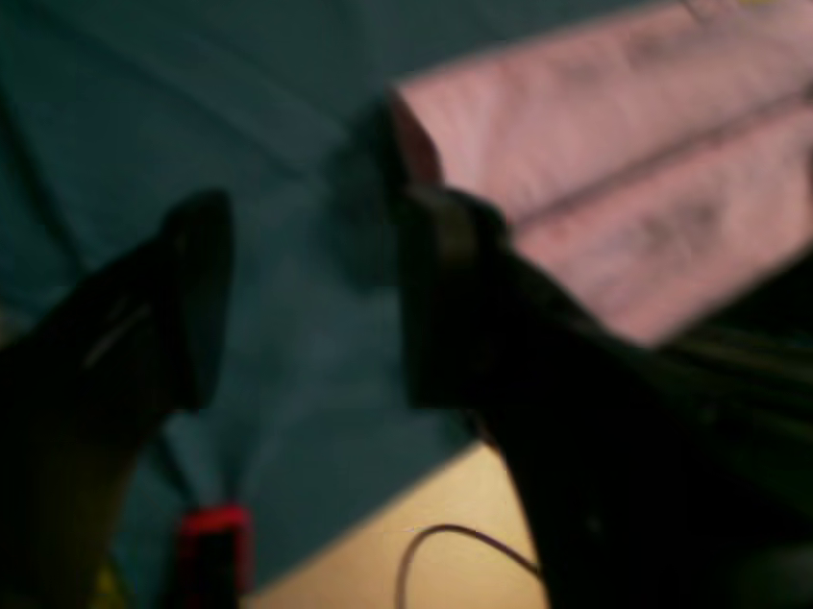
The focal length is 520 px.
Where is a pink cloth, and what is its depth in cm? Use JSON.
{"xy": [656, 149], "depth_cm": 30.5}
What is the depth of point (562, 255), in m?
0.288
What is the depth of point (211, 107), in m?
0.218
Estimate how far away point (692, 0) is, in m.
0.315
